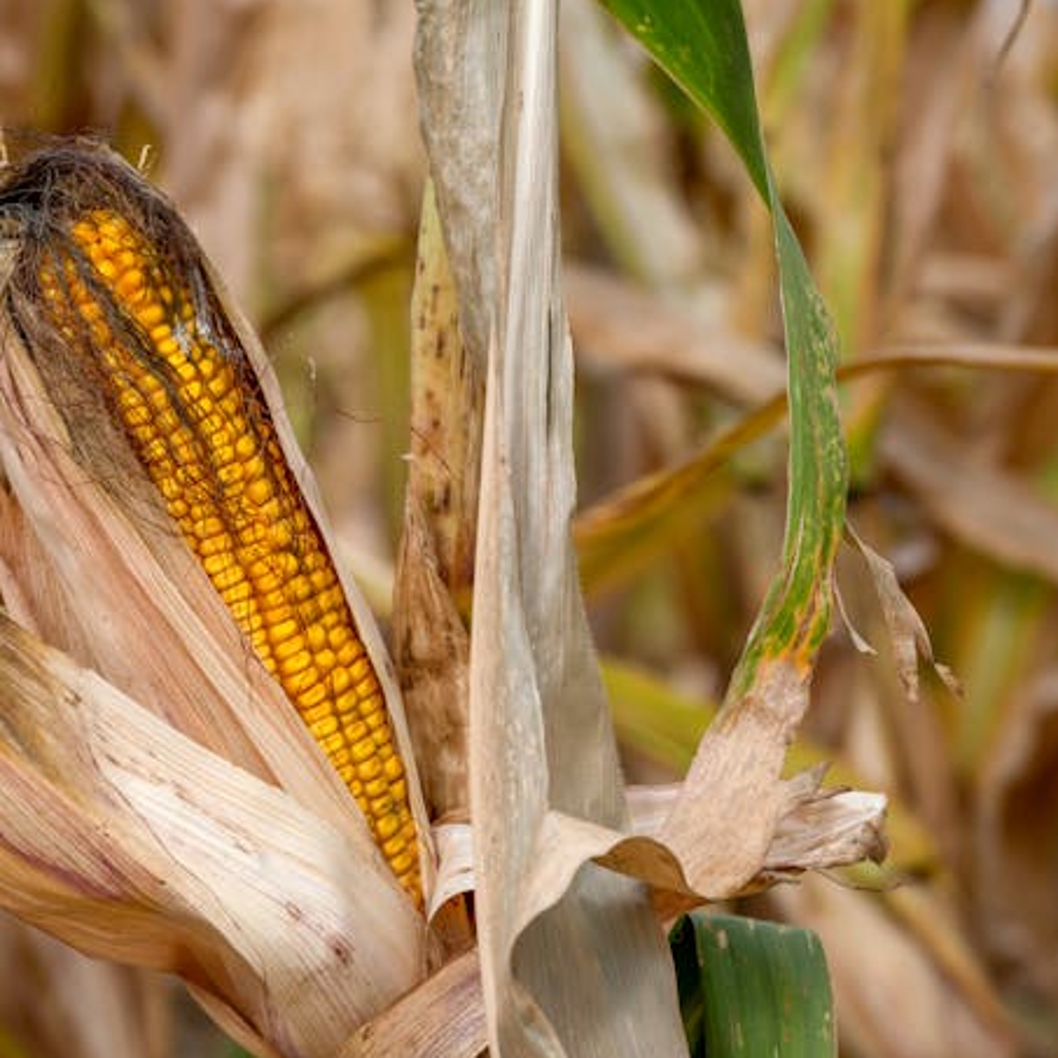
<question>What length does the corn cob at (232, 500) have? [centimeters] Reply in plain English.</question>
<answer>around 16.5 centimetres</answer>
